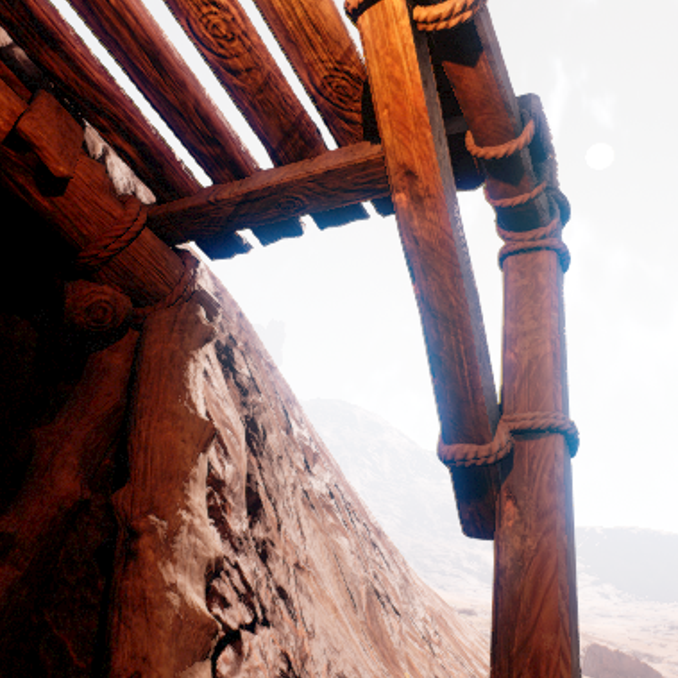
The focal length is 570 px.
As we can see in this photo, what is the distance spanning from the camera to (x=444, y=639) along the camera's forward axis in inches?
254

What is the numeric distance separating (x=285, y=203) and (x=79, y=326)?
1.43m

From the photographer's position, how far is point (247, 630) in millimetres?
3011

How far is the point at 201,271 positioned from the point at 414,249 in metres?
2.33

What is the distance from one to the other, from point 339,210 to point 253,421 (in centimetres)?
257

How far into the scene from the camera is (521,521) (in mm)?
2153

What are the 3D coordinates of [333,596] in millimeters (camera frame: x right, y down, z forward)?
(-46, 2021, 4852)

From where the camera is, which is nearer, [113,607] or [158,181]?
[113,607]

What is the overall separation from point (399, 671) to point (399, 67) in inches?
188

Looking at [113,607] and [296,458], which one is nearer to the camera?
[113,607]

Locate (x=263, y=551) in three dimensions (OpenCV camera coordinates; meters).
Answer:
(-0.52, 1.45, 4.17)

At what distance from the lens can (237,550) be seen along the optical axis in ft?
10.7

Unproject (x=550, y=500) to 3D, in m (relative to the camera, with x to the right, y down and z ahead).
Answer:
(0.75, 0.56, 2.14)

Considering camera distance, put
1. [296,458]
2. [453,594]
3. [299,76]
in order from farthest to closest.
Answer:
1. [453,594]
2. [296,458]
3. [299,76]

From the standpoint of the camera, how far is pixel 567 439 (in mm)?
2255

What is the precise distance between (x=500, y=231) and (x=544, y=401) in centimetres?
86

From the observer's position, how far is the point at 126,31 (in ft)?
8.45

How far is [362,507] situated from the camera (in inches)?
269

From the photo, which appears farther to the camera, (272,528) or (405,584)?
(405,584)

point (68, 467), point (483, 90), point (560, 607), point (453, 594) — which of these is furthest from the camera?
point (453, 594)

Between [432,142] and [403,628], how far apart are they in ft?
16.3

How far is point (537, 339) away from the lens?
244cm

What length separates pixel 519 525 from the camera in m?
2.15
